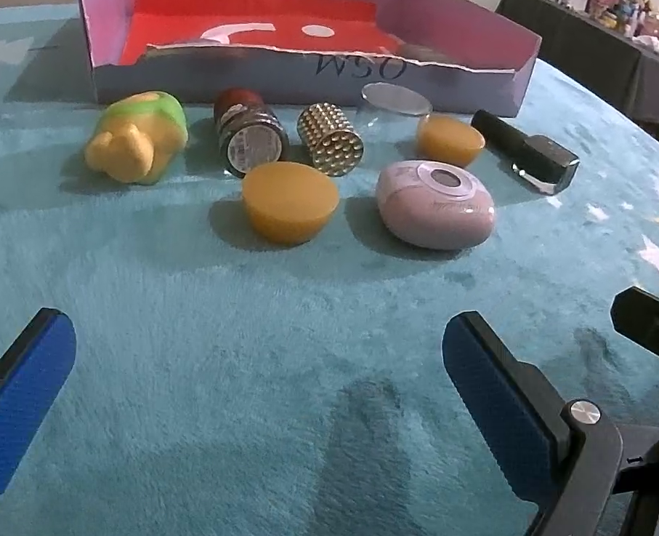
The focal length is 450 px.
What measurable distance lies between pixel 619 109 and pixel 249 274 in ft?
4.24

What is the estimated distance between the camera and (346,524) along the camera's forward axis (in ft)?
0.33

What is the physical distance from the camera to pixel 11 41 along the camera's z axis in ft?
0.89

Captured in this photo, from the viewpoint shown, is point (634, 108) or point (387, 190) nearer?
point (387, 190)

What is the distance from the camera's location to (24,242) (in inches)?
5.38

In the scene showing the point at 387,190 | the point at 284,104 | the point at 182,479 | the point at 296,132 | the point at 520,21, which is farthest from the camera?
the point at 520,21

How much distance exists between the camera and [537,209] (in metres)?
0.23

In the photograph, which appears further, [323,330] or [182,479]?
[323,330]

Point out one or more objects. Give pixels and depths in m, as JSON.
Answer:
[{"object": "shallow box", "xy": [456, 71], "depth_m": 0.264}, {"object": "pink case", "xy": [434, 204], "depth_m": 0.169}, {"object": "teal blanket", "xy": [187, 449], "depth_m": 0.105}]

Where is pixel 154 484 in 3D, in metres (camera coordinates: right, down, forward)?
(-0.040, 0.055, 0.096)

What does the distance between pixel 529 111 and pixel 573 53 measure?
110.5 centimetres

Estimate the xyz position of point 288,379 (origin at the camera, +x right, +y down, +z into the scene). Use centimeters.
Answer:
(-1.1, 3.2, 12.7)

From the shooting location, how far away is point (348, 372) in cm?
13.4

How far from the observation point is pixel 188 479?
0.325ft

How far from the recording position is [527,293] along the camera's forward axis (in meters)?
0.17

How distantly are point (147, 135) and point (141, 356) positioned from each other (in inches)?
3.49

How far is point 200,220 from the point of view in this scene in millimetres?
167

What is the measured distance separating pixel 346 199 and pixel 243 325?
0.08 meters
